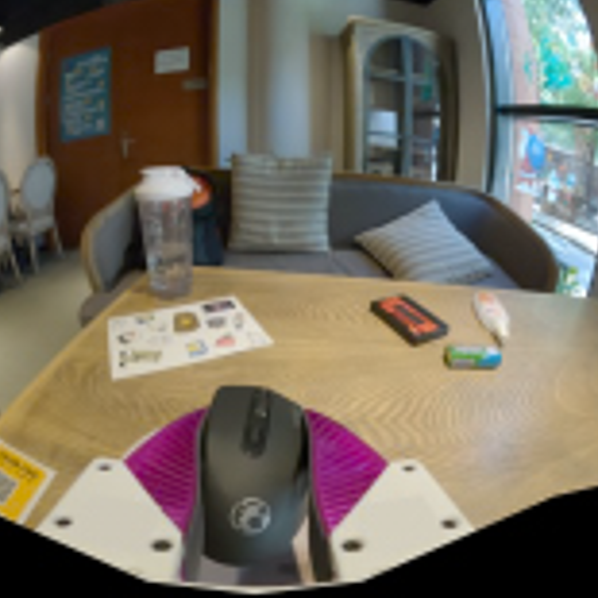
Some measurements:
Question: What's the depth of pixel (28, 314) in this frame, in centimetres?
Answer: 180.8 centimetres

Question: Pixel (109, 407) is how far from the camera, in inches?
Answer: 12.6 inches

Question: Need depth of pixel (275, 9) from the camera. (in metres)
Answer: 1.849 metres

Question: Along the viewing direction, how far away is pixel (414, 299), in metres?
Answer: 0.608 metres

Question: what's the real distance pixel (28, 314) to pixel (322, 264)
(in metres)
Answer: 2.044 metres

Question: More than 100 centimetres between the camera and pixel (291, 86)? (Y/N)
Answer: Y

